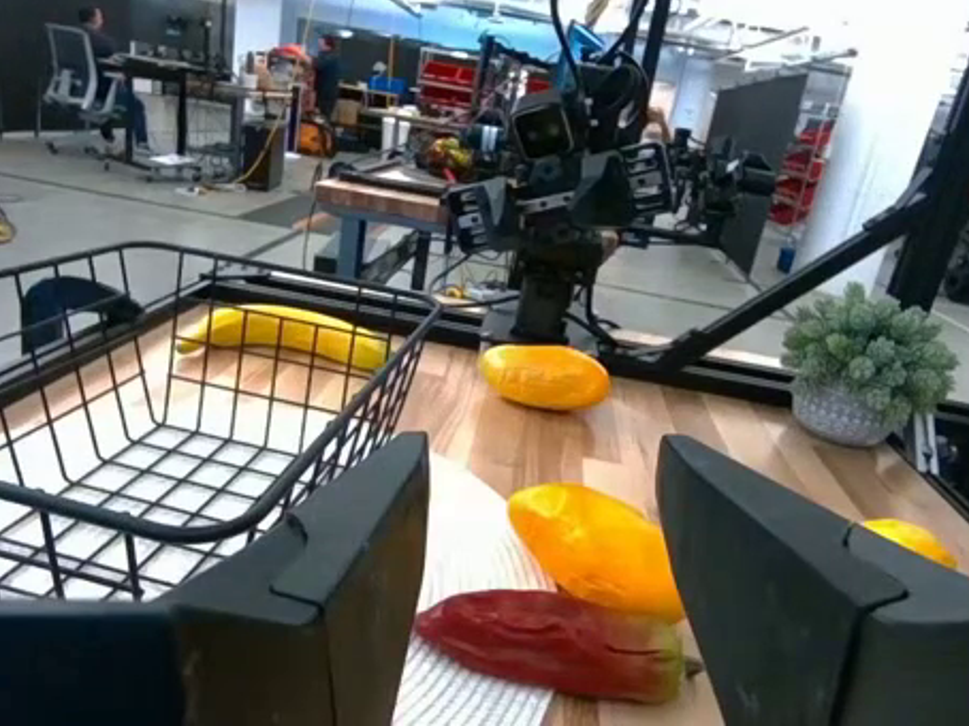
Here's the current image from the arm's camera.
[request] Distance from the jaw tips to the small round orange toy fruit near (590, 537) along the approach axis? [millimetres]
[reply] 222mm
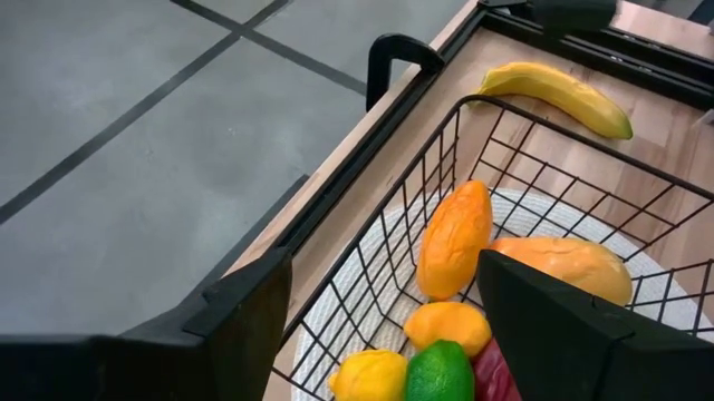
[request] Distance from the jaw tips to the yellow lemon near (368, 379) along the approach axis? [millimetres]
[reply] 104mm
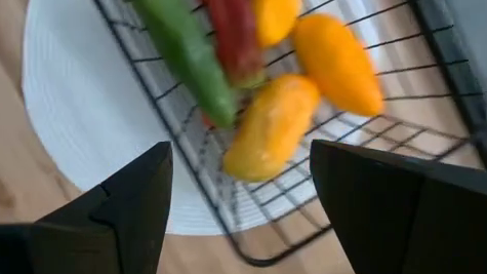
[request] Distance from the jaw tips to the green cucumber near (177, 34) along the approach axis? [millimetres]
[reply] 184mm
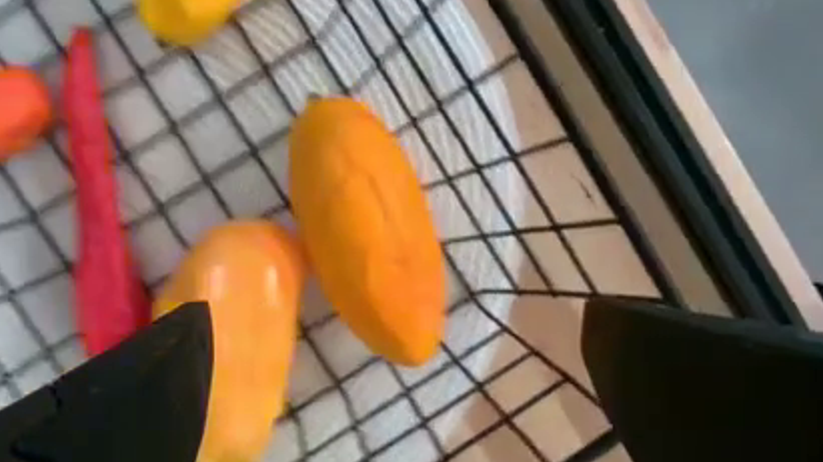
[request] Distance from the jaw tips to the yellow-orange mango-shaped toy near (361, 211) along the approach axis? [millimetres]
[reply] 140mm
